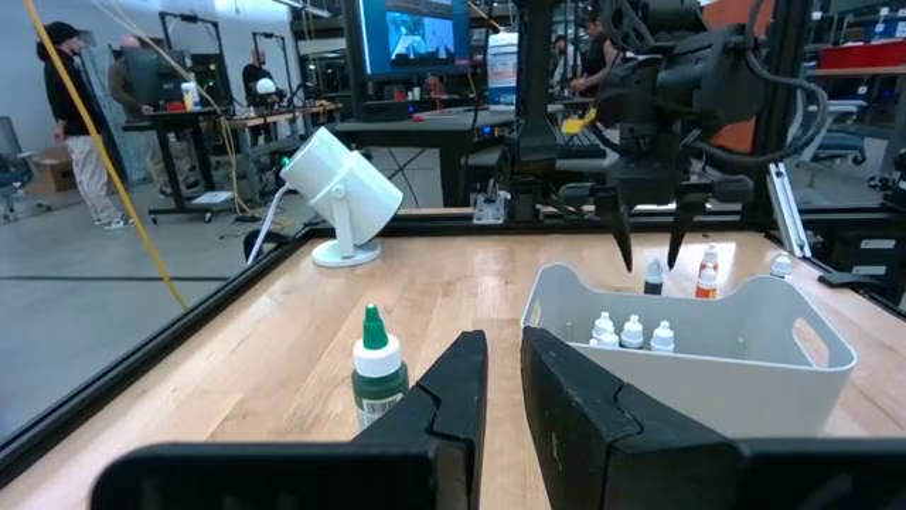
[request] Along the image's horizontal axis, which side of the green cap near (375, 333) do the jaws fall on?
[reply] Right.
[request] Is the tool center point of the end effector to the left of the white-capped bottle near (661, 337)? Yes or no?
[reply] Yes.
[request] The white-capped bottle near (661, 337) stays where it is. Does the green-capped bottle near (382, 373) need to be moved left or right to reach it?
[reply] Right.
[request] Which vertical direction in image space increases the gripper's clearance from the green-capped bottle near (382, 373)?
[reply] Up.
